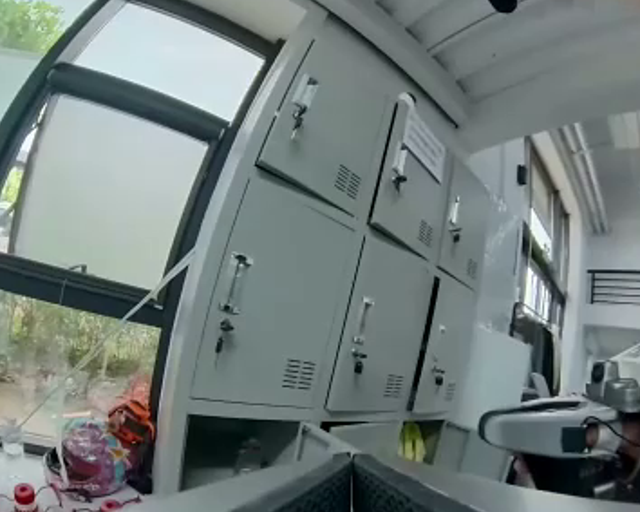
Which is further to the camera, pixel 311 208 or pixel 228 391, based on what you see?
pixel 311 208

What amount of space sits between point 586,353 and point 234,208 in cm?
761.2

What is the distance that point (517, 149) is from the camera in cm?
260.7

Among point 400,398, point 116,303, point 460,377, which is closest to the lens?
point 400,398

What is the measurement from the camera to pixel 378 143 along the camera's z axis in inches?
28.73

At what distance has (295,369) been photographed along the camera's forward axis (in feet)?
1.738

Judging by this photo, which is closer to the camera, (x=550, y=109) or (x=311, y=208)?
(x=311, y=208)

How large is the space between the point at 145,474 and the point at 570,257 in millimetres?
7824

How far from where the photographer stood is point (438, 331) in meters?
0.747

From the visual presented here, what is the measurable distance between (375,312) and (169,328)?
0.871m

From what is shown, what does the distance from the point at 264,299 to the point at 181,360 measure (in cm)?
18.9

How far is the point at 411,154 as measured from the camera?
2.552ft

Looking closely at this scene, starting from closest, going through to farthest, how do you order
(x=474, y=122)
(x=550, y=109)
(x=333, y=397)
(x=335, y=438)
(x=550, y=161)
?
1. (x=335, y=438)
2. (x=333, y=397)
3. (x=550, y=109)
4. (x=474, y=122)
5. (x=550, y=161)

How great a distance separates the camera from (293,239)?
571 mm

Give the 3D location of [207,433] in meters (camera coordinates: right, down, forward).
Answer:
(-0.388, 0.556, 0.740)

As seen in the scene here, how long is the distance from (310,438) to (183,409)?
0.883 ft

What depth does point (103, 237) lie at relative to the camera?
3.286 feet

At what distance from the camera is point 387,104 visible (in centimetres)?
77.2

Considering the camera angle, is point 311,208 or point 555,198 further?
point 555,198

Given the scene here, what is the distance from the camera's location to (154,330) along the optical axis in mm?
1054

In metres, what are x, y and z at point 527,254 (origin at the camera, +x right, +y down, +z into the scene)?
(2.726, -0.153, 3.101)

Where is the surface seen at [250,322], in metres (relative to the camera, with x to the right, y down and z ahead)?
(-0.133, 0.122, 0.499)

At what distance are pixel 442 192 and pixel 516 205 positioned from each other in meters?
2.132
